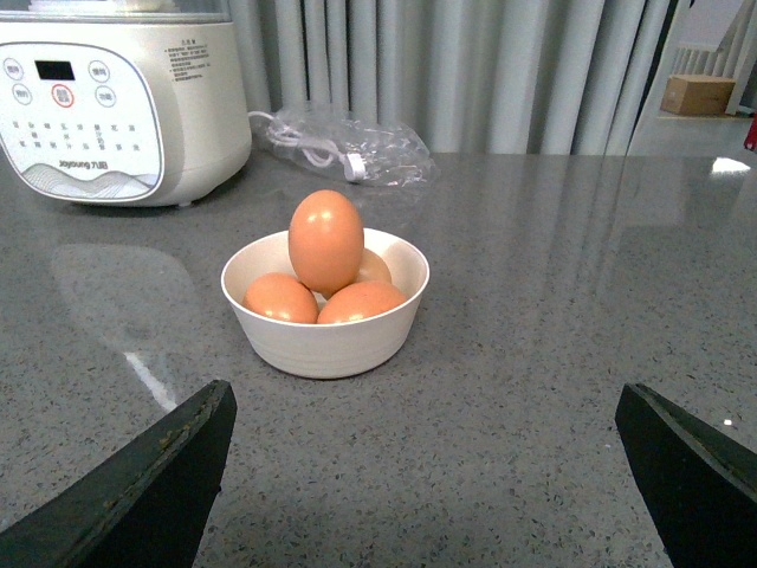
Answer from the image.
Question: how far do the fingers have to go forward to get to the white bowl located at (324, 337)
Answer: Approx. 4in

Question: So if I just push forward from here, do I pass within 0.9in of the top egg located at (324, 240)?
Answer: No

Question: Give me the range from the camera to the top egg located at (324, 240).
Answer: Approx. 10in

Question: In this wrist-cam shot, is the white bowl located at (324, 337) right of the fingers?
Answer: No

